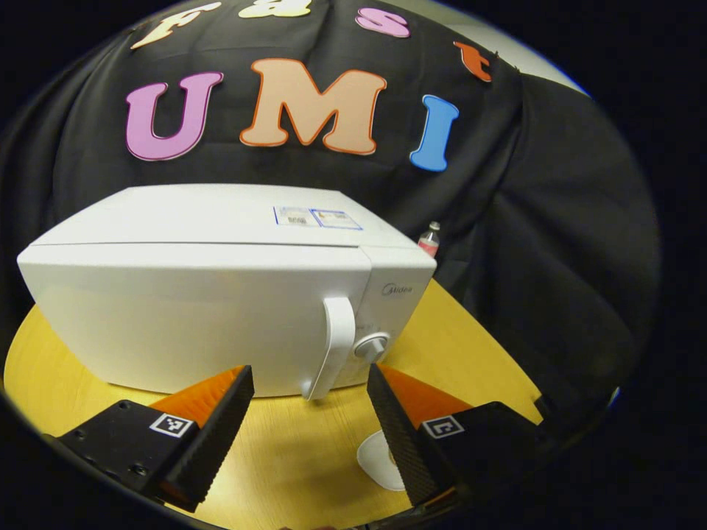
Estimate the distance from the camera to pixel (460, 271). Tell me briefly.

Measured from the camera, pixel (460, 271) is 856 millimeters away.

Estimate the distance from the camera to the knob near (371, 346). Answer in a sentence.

Measured from the camera, the knob near (371, 346) is 217 millimeters away.

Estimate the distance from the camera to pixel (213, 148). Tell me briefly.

Measured from the camera, pixel (213, 148) is 437 millimeters away.

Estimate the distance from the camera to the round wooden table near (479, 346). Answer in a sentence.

Measured from the camera, the round wooden table near (479, 346) is 416 millimeters away.

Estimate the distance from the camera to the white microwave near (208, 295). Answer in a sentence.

Measured from the camera, the white microwave near (208, 295) is 137 millimeters away.

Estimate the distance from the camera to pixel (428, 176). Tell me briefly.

Measured from the camera, pixel (428, 176) is 646 millimeters away.

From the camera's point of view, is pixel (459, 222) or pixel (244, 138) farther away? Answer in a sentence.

Measured from the camera, the farther of pixel (244, 138) and pixel (459, 222) is pixel (459, 222).

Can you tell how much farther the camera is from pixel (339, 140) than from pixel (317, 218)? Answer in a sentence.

Pixel (339, 140) sits deeper in the scene than pixel (317, 218), by 287 millimeters.

